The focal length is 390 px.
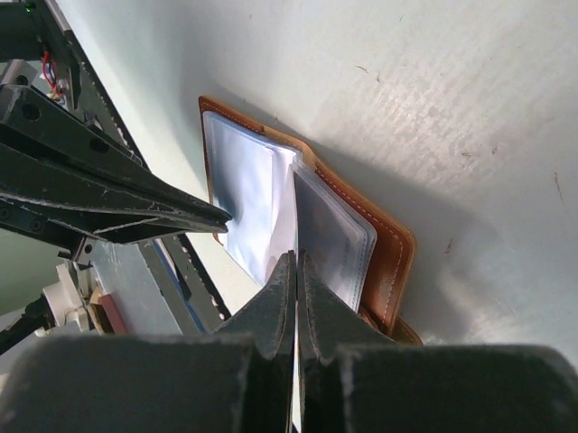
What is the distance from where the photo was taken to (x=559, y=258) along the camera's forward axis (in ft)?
0.35

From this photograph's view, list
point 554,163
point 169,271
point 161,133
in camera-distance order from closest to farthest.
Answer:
1. point 554,163
2. point 161,133
3. point 169,271

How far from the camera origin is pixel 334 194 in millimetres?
152

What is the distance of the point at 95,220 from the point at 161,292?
22.3cm

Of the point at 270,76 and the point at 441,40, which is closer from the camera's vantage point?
the point at 441,40

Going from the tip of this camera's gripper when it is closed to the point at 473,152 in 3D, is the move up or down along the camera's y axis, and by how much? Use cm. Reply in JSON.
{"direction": "up", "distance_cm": 3.6}

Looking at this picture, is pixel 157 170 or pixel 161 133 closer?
pixel 161 133

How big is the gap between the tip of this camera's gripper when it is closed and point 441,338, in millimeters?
64

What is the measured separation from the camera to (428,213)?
13.6 cm

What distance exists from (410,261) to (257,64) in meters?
0.12

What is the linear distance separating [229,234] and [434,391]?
0.736 feet

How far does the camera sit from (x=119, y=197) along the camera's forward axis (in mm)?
207

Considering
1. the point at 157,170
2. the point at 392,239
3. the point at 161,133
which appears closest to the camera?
the point at 392,239

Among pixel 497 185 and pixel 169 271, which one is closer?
pixel 497 185

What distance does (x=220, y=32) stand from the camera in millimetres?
200

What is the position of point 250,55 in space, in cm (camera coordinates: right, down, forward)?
(-1.8, -7.7, 18.7)

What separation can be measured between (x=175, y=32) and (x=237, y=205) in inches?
4.46

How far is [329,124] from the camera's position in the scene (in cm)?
16.1

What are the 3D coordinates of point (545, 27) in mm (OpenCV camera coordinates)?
(63, -46, 92)

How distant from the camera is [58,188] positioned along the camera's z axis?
0.631 feet

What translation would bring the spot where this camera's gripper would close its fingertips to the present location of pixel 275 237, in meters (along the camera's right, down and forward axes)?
(-0.010, -0.006, 0.046)

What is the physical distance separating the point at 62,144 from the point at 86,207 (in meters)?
0.03

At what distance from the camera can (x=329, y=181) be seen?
15.9cm

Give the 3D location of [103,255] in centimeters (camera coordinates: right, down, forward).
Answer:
(-31.4, 6.7, 66.8)

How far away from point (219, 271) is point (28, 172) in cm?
15.1

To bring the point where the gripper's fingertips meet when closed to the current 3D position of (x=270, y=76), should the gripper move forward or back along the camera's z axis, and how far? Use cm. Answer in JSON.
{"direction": "forward", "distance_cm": 3.1}

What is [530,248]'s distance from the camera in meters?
0.11
